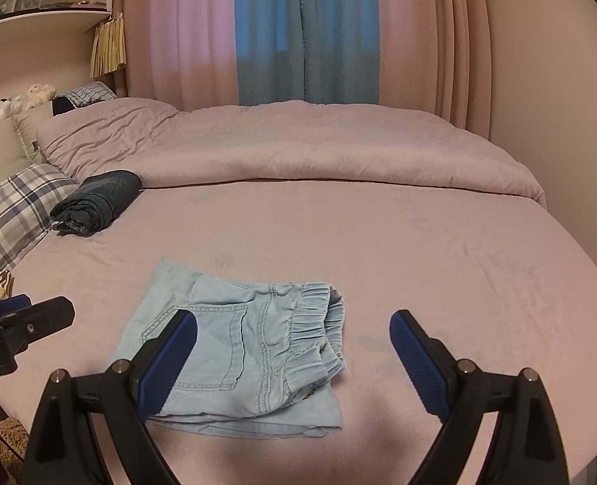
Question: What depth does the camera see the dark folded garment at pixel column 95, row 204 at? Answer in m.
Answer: around 0.436m

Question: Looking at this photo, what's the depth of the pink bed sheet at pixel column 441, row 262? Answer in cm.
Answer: around 35.1cm

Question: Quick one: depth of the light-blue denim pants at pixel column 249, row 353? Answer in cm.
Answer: around 22.9cm

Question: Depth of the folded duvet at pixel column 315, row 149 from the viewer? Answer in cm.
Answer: around 57.4cm

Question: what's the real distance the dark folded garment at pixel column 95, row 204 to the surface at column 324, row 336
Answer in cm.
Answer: around 55.0cm

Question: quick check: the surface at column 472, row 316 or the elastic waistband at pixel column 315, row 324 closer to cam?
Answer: the elastic waistband at pixel column 315, row 324

